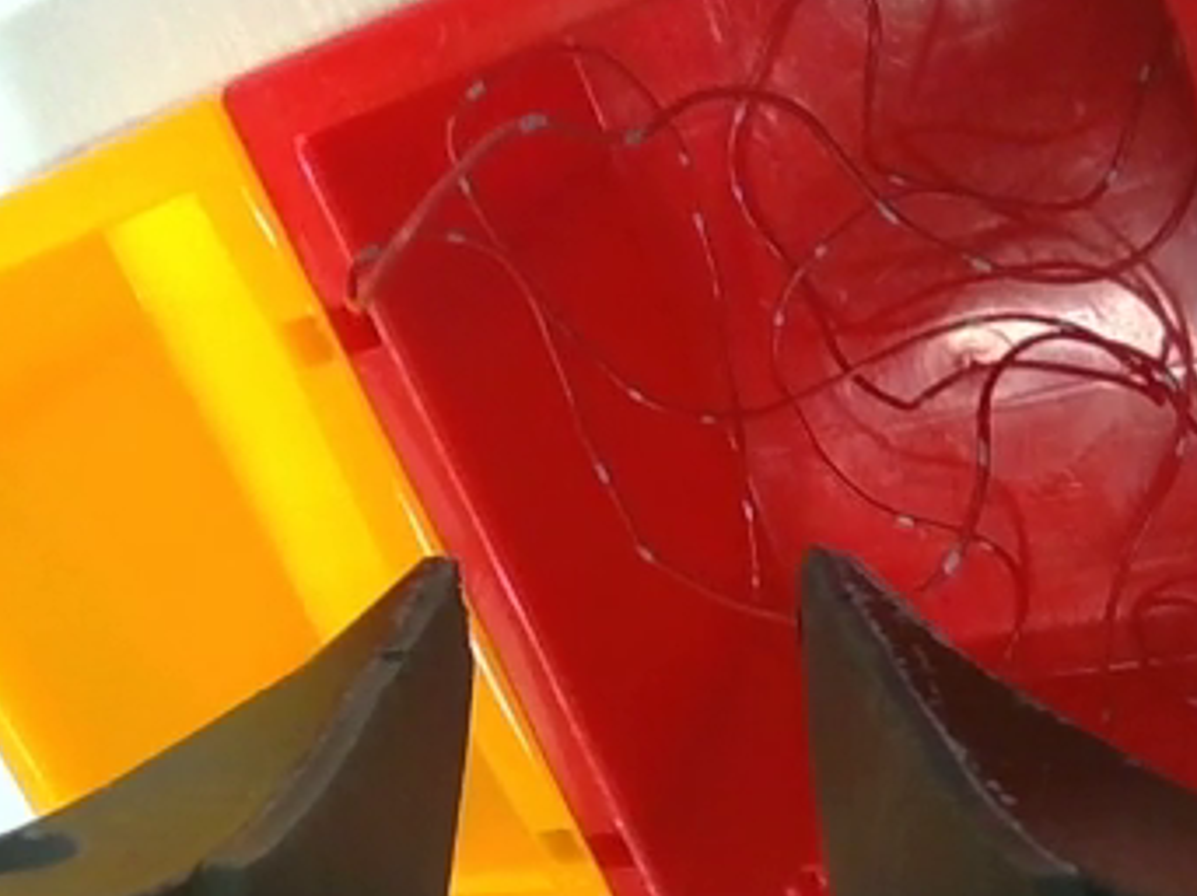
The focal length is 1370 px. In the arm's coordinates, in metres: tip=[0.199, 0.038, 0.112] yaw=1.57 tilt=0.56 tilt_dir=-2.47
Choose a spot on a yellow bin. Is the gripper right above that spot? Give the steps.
Yellow bin: pixel (85, 414)
Going straight down, the gripper lands at: (846, 286)
Gap right in the image ≈ -0.150 m
Gap up in the image ≈ -0.039 m
Image right, in the arm's axes = (cos(yaw), sin(yaw)) = (cos(1.57), sin(1.57)) = (0.001, 1.000)
Image up, in the arm's axes = (-sin(yaw), cos(yaw)) = (-1.000, 0.001)
Move = gap right * image right + gap up * image up = -0.150 * (0.001, 1.000) + (-0.039) * (-1.000, 0.001) = (0.039, -0.150) m
Target = tip + move = (0.199, 0.038) + (0.039, -0.150) = (0.238, -0.112) m
Length of the move = sqrt(0.039^2 + (-0.150)^2) = 0.155 m
Lined up (within 0.02 m)? 0.155 >= 0.02, so no
